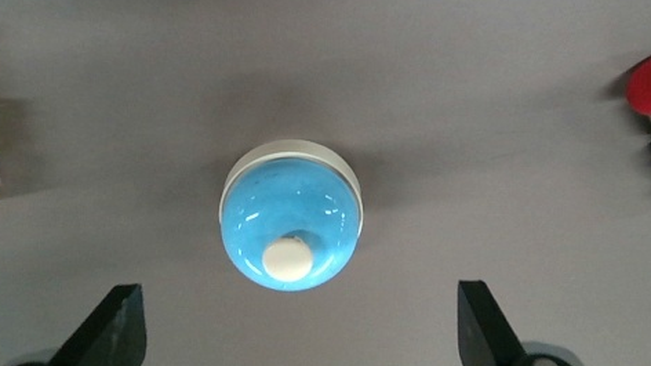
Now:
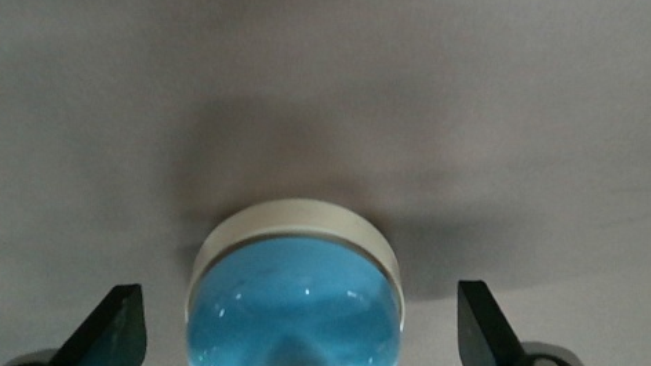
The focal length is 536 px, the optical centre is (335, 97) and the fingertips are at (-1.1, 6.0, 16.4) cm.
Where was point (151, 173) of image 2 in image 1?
[197, 121]
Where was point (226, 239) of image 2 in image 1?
[246, 163]
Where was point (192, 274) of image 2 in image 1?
[223, 189]
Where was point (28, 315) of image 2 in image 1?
[110, 224]
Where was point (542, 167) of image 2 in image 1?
[449, 117]
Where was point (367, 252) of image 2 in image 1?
[337, 170]
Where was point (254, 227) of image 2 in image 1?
[264, 154]
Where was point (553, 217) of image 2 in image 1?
[459, 151]
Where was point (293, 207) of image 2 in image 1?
[288, 142]
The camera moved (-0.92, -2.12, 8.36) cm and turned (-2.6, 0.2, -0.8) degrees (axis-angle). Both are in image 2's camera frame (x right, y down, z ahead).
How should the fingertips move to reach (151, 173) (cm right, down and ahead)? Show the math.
Match in image 1: (197, 121)
Lens distortion: small
Without the rotation = (197, 121) rotated by (2.6, -0.2, 0.8) degrees = (195, 95)
Parallax in y = 95 − 173 = -78 px
Pixels from centre = 95 − 97 = -2 px
Depth = (focal length × move down − pixels from centre × move ahead) ÷ parallax = (536 × (-2.12) − (-2) × 8.36) ÷ (-78) = (-1136.32 − (-16.72)) ÷ (-78) = -1119.6 ÷ (-78) = 14.4 cm
Right of the camera = (x − centre x) × depth ÷ focal length = (151 − 335) × 14.4 ÷ 536 = -4.9 cm
Down from the camera = (y − centre y) × depth ÷ focal length = (173 − 97) × 14.4 ÷ 536 = 2.0 cm
Offset = (right, down, depth) − fingertips = (-4.9, 2.0, 14.4) − (-1.1, 6.0, 16.4) = (-3.8, -4.0, -2.0) cm
Between the fingers? no
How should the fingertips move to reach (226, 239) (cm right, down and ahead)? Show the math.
Match in image 1: (246, 163)
Lens distortion: small
Without the rotation = (246, 163) rotated by (2.6, -0.2, 0.8) degrees = (244, 137)
Parallax in y = 137 − 239 = -102 px
Pixels from centre = 137 − 97 = 40 px
Depth = (focal length × move down − pixels from centre × move ahead) ÷ parallax = (536 × (-2.12) − 40 × 8.36) ÷ (-102) = (-1136.32 − 334.4) ÷ (-102) = -1470.72 ÷ (-102) = 14.4 cm
Right of the camera = (x − centre x) × depth ÷ focal length = (226 − 335) × 14.4 ÷ 536 = -2.9 cm
Down from the camera = (y − centre y) × depth ÷ focal length = (239 − 97) × 14.4 ÷ 536 = 3.8 cm
Offset = (right, down, depth) − fingertips = (-2.9, 3.8, 14.4) − (-1.1, 6.0, 16.4) = (-1.8, -2.2, -2.0) cm
Between the fingers? no
